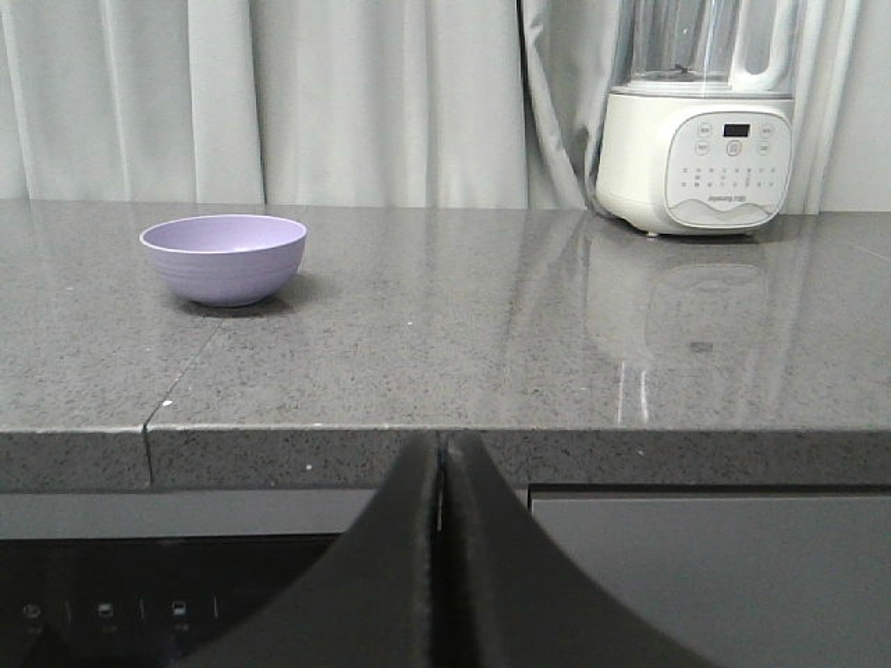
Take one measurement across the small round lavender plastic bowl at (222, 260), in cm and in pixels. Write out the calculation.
Actual span ~ 11.4 cm
Edges: (151, 260), (300, 260)
Span in pixels = 300 - 151 = 149 px
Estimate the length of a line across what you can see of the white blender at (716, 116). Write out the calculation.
Actual span ~ 21.1 cm
Edges: (607, 109), (790, 121)
Span in pixels = sqrt((790 - 607)**2 + (121 - 109)**2) = 183 px
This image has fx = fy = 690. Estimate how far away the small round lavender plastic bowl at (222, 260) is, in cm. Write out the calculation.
Depth = focal length * actual span / span in pixels = 690 * 11.4 / 149 = 52.8 cm
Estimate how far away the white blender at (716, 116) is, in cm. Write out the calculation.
Depth = focal length * actual span / span in pixels = 690 * 21.1 / 183 = 79.6 cm
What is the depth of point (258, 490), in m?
0.417
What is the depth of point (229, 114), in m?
0.942
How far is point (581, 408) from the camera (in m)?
0.431
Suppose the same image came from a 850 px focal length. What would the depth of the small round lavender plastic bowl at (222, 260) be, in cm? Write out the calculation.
Depth = focal length * actual span / span in pixels = 850 * 11.4 / 149 = 65.0 cm
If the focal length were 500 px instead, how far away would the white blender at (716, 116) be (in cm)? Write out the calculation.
Depth = focal length * actual span / span in pixels = 500 * 21.1 / 183 = 57.7 cm
